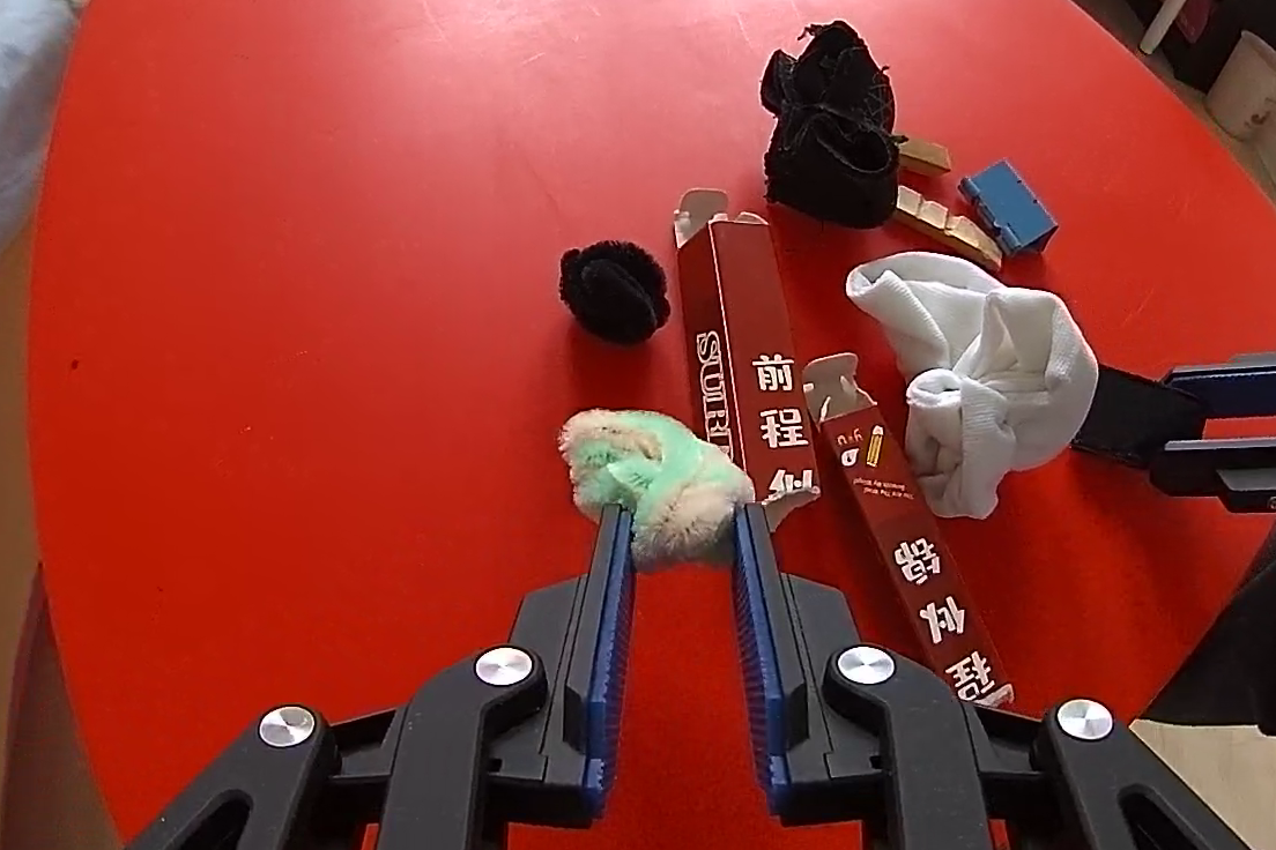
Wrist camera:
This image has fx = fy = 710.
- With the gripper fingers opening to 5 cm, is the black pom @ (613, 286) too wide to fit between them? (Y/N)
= N.
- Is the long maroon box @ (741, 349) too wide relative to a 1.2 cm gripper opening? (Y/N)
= Y.
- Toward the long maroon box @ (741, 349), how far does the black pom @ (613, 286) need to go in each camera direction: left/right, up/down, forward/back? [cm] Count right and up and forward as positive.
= +2.9, -1.4, +0.7
